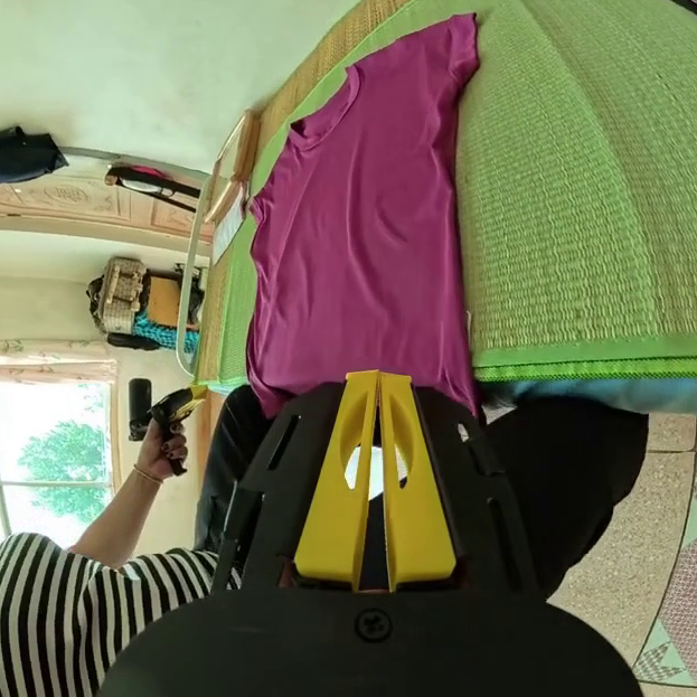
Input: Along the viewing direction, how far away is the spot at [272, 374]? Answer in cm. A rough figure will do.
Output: around 49 cm
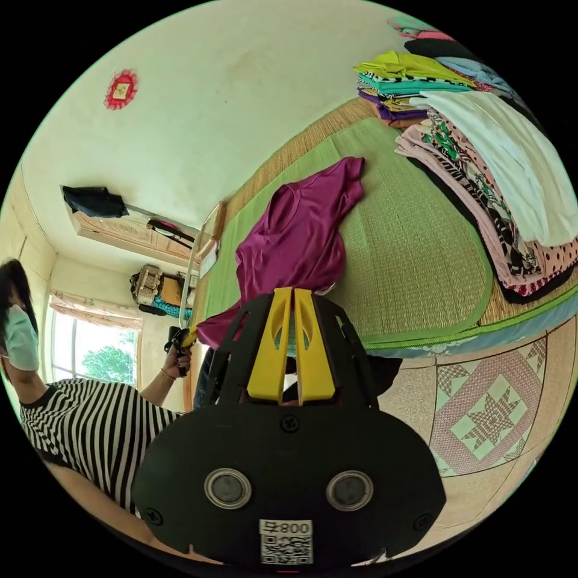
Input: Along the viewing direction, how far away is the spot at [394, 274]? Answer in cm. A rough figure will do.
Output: around 24 cm
